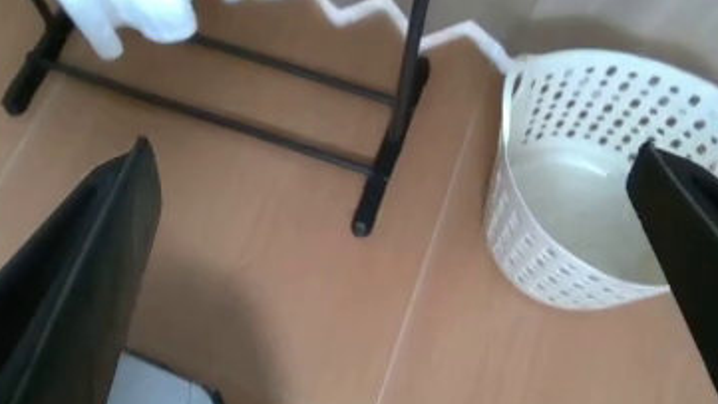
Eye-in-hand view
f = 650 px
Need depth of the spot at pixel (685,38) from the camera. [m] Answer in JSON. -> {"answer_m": 1.148}
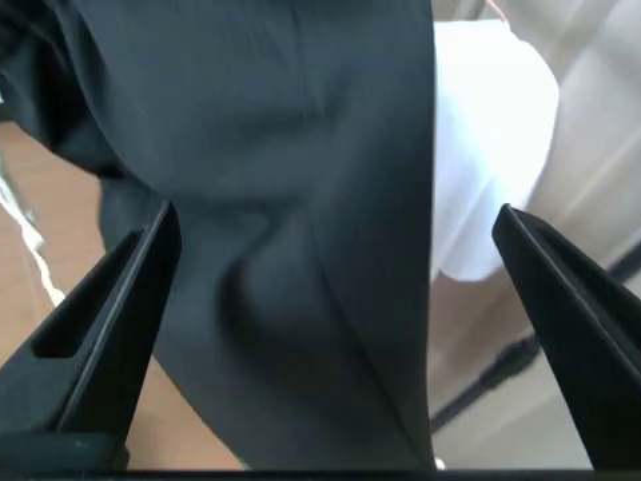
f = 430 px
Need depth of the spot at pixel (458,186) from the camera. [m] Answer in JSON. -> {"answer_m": 0.633}
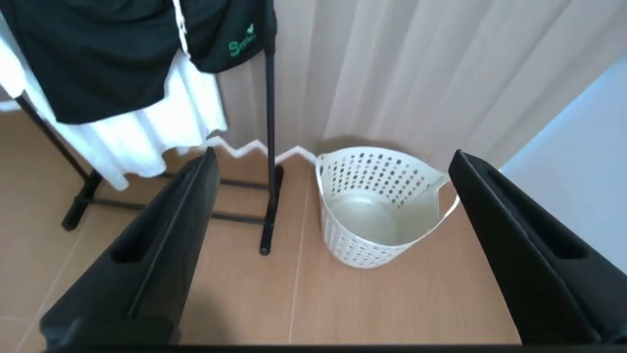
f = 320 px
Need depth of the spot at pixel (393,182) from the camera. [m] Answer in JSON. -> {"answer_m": 1.235}
